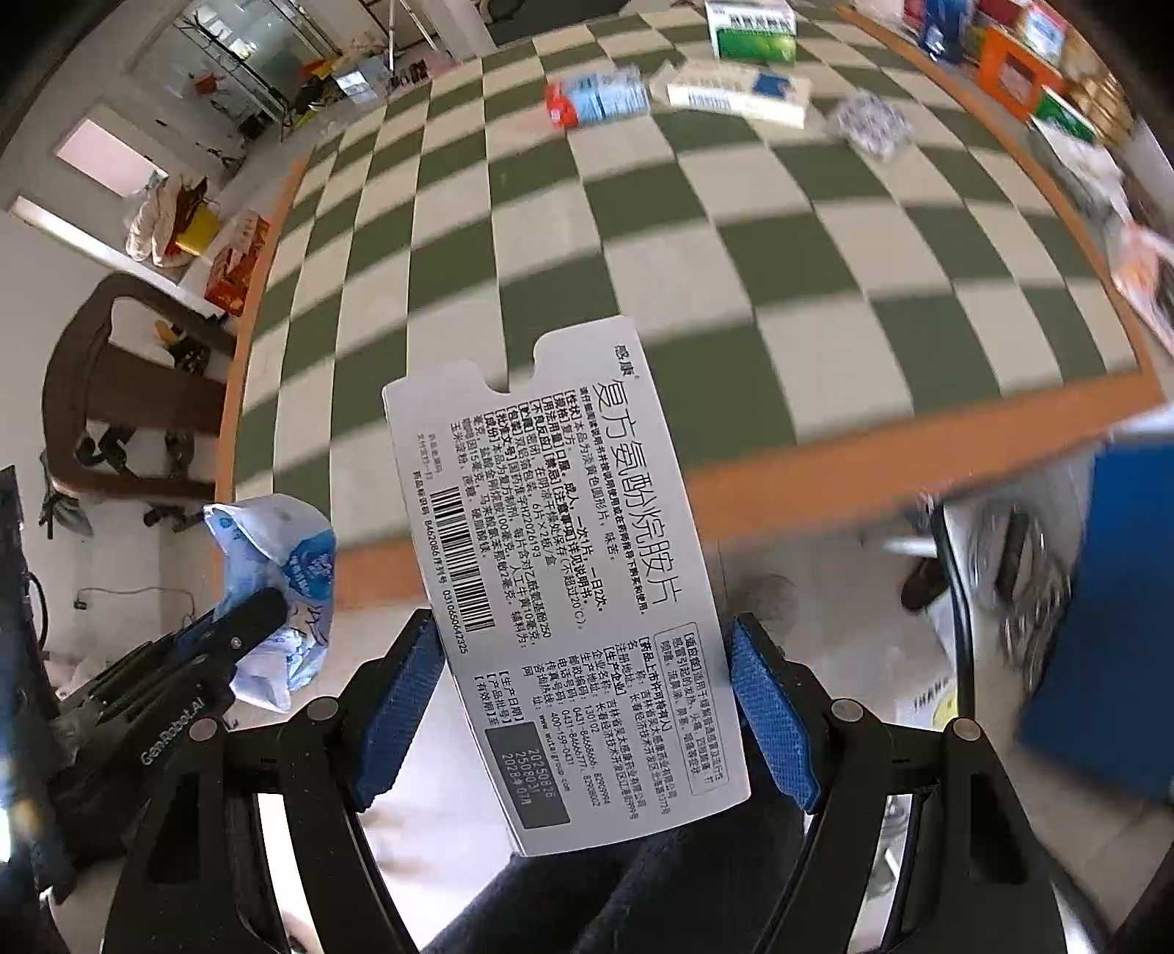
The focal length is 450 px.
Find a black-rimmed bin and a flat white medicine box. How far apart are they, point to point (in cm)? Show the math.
Black-rimmed bin: pixel (954, 588), depth ≈ 42.0 cm
Flat white medicine box: pixel (566, 588), depth ≈ 10.1 cm
Difference across the image ≈ 47.9 cm
Depth difference = 42.0 - 10.1 = 31.9 cm
Total distance = √(difference across the image² + depth difference²) = √(47.9² + 31.9²) = 57.6 cm
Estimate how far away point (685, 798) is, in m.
0.098
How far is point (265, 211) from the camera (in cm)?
177.0
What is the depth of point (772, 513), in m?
0.211
